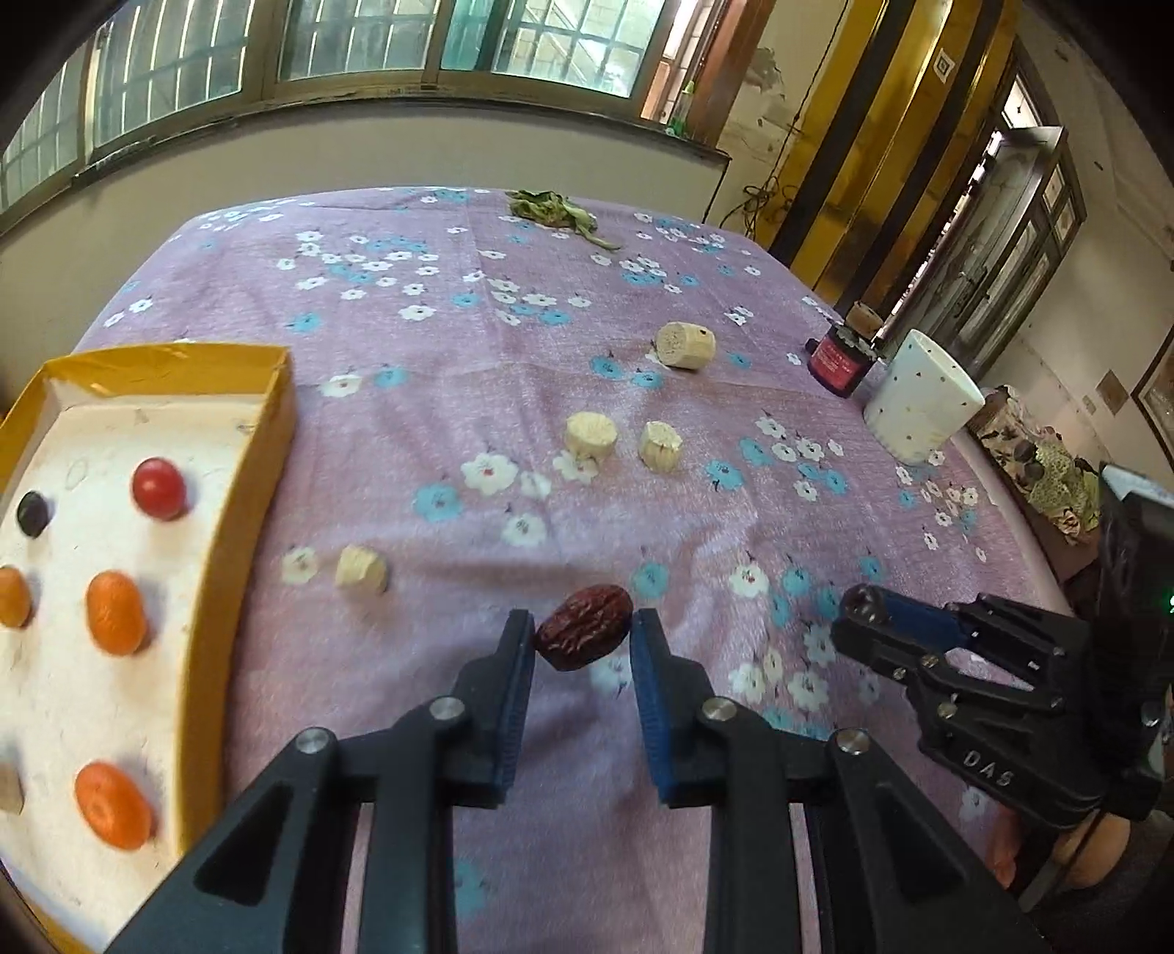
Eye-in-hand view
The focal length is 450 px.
Sorting objects by depth in ascending order, with depth measured from the camera, which comes first, the dark jar @ (841,360) or the wrinkled red date @ (585,624)?
Answer:
The wrinkled red date.
If I nudge the wrinkled red date @ (585,624) closer to the white cup @ (921,408), which way does it travel in the photo, right or left?
Answer:
Right.
If you flipped this picture across its vertical axis, on which side of the wrinkled red date @ (585,624) would the dark jar @ (841,360) be: right or left?
Answer:
Left.
If the photo is trimmed a little at a time from the top, which of the wrinkled red date @ (585,624) or the dark jar @ (841,360) gets cut off first?
Answer:
The dark jar.
To get the yellow tray @ (276,412) more centred, should the arm rotate the camera a bit right?
Answer:
No.
Is less or more of the white cup @ (921,408) found on the photo's left half than on its right half?
Answer:
Less.
